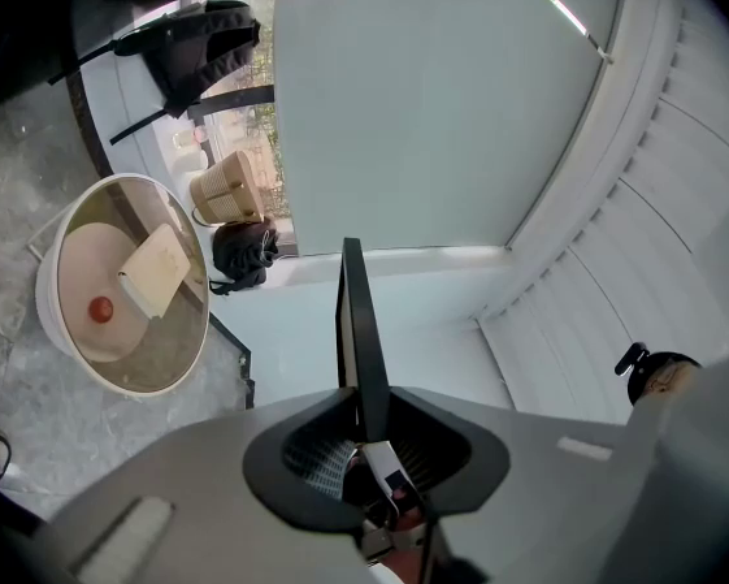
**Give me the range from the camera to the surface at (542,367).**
It's 58.5 inches away.

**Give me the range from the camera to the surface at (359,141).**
It's 28.5 inches away.

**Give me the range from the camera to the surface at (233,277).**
It's 35.7 inches away.

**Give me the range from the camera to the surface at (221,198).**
It's 25.8 inches away.

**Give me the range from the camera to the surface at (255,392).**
It's 64.5 inches away.

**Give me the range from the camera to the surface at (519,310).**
It's 71.2 inches away.

